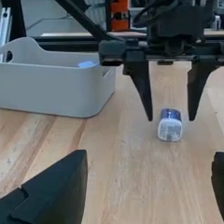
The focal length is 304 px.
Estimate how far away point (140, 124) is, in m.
0.437
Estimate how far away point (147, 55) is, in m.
0.361
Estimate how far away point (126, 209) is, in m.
0.292
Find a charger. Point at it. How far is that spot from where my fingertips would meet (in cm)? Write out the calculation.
Where the fingertips would meet: at (148, 162), depth ~ 10.9 cm
Charger: at (169, 125), depth ~ 38.7 cm
Ahead = object depth - fingertip depth = 38.7 - 10.9 = 27.8 cm
Right of the fingertips ~ 5.4 cm
Down from the fingertips ~ 0.0 cm
Distance = sqrt(ahead**2 + right**2 + down**2) = sqrt(27.8**2 + 5.4**2 + 0.0**2) = 28.3 cm
